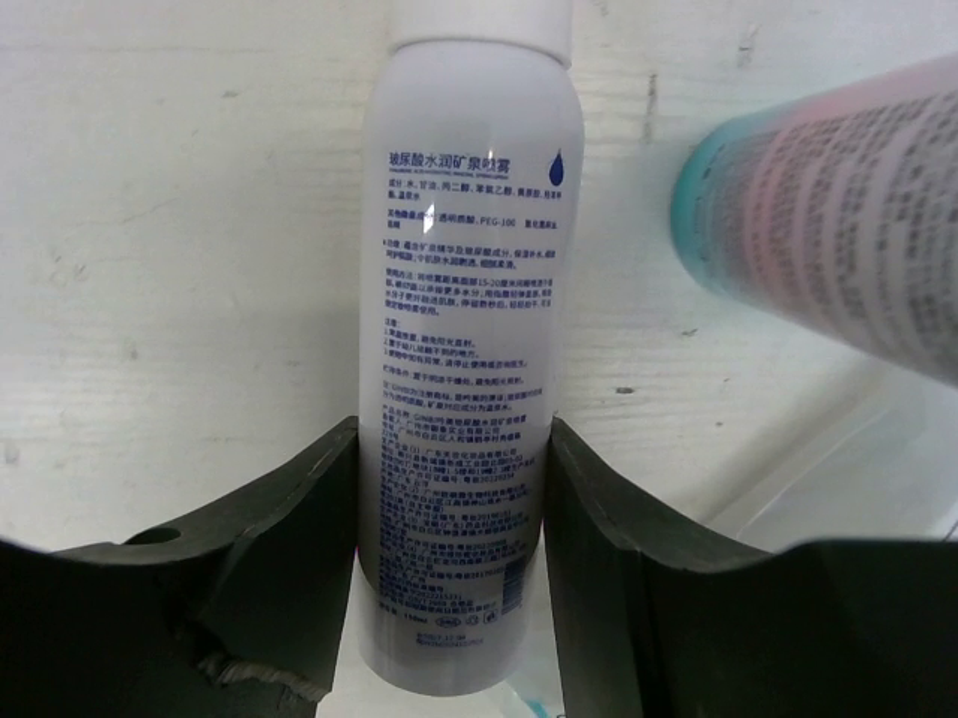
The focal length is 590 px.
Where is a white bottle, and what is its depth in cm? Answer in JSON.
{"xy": [472, 225], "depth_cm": 10.1}
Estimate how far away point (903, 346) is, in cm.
7.4
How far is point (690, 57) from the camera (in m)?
0.132
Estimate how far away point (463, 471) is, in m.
0.113
